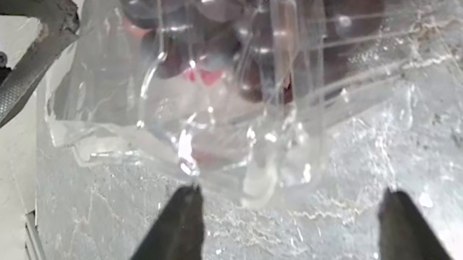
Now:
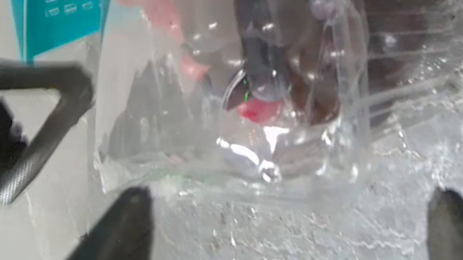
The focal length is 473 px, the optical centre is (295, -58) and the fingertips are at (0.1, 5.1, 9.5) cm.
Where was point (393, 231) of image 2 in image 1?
[335, 201]
